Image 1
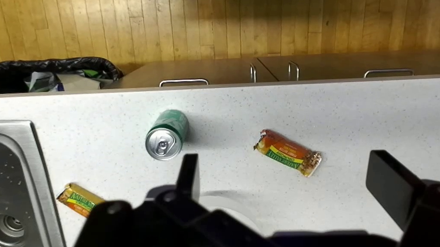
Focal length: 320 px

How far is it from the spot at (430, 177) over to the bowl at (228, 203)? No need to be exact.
0.39 m

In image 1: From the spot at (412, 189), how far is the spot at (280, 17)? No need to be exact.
1.31 m

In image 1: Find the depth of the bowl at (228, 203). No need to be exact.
0.60 m

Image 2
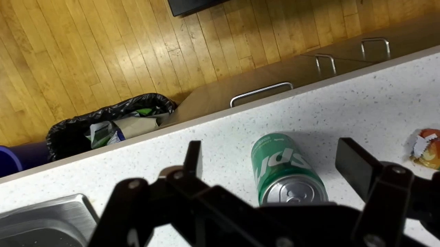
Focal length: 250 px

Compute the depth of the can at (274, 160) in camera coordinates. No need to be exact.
0.23 m

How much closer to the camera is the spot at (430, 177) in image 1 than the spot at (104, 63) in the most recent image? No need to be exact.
0.57 m

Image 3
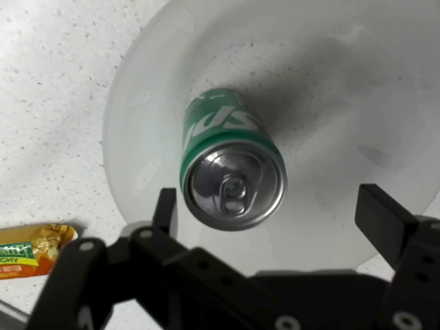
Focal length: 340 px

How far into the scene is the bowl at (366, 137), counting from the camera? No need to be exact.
0.27 m

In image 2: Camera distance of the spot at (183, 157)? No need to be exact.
0.31 m

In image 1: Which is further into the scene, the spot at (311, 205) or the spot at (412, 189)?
The spot at (311, 205)

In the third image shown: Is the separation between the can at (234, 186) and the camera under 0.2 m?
Yes

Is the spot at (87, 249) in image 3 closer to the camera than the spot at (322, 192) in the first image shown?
Yes

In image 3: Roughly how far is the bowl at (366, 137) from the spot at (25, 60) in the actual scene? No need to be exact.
0.26 m

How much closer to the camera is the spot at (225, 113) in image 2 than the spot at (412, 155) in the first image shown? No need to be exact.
0.28 m

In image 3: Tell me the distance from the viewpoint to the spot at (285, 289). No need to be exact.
0.09 m

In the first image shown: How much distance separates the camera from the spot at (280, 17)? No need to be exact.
1.33 m

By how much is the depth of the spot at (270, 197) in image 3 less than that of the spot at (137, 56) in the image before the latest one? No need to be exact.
0.98 m

